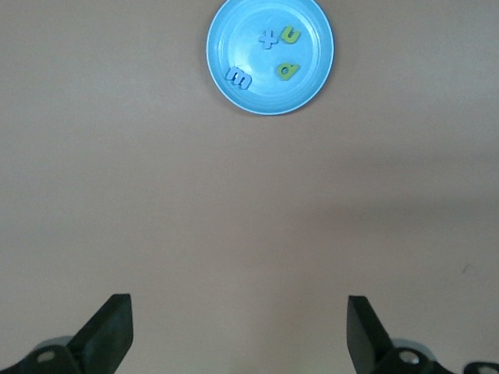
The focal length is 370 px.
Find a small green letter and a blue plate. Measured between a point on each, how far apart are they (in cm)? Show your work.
Small green letter: at (285, 70), depth ≈ 59.2 cm
Blue plate: at (271, 46), depth ≈ 58.8 cm
Difference in the image plane ≈ 4.4 cm
Depth difference = 59.2 − 58.8 = 0.4 cm
Total distance = √(difference in the image plane² + depth difference²) = √(4.4² + 0.4²) = 4.4 cm
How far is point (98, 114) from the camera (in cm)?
61.9
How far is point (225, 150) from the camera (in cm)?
62.3
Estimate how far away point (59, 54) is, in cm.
60.4
